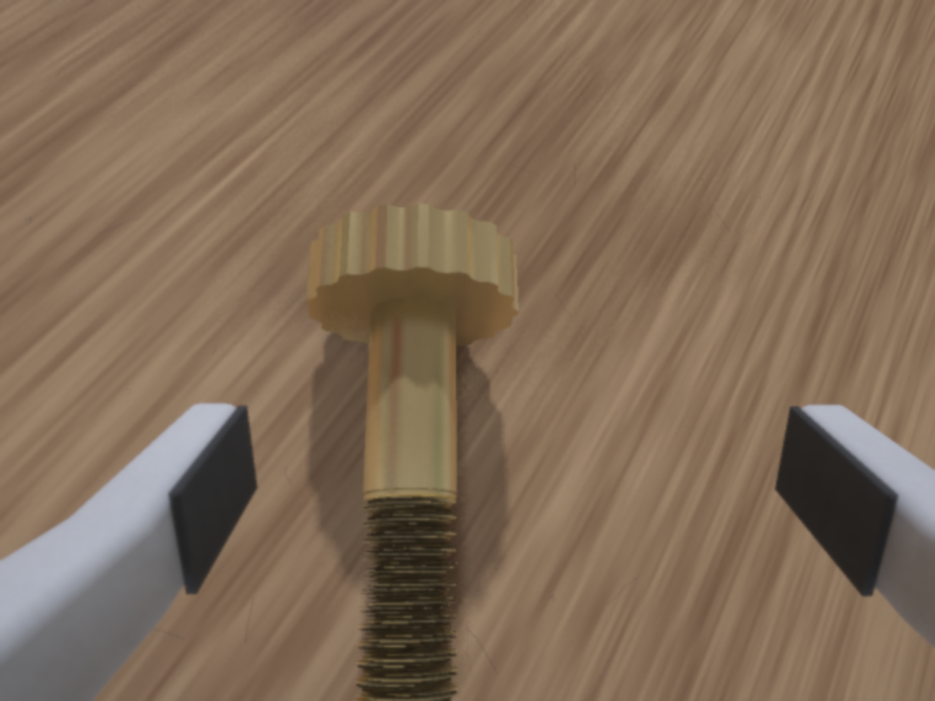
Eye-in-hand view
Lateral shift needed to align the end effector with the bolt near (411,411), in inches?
Left: 0.7 inches
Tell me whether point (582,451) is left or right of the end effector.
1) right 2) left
1
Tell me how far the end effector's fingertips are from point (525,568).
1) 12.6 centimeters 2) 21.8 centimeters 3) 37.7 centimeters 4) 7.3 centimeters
4
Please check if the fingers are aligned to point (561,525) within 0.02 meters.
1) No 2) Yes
1
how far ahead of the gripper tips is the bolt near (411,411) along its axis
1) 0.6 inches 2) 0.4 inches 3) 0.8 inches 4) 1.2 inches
4
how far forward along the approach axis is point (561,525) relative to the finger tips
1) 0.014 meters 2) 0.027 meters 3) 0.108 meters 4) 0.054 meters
4
